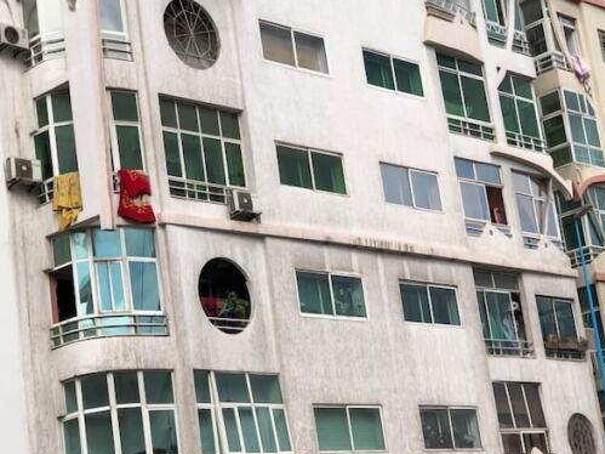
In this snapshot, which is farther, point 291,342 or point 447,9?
point 447,9

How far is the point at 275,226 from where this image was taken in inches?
1168

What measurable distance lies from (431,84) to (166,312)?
10088 mm

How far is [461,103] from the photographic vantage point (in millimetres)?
35320

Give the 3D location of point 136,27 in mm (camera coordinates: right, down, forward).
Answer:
(-3220, -3867, 28839)

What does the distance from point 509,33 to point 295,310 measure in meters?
11.7

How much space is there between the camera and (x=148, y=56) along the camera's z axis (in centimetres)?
2865

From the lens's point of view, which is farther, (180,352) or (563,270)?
(563,270)

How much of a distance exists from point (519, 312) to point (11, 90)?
13103mm

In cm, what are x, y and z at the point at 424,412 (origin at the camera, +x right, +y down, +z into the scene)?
(258, 389, 3129)

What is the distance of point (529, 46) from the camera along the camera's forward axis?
38.7m

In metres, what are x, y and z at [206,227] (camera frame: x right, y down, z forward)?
(-1.83, 0.01, 28.40)

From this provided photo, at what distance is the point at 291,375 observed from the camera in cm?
2887

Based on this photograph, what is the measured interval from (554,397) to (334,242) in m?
7.48

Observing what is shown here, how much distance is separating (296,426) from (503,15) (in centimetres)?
1416

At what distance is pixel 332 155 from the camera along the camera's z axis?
104ft

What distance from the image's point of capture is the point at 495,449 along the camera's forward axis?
32299mm

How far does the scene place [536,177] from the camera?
36.6m

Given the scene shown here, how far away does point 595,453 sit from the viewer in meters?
34.8

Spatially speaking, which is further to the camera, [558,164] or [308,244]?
[558,164]

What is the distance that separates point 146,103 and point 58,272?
359 centimetres
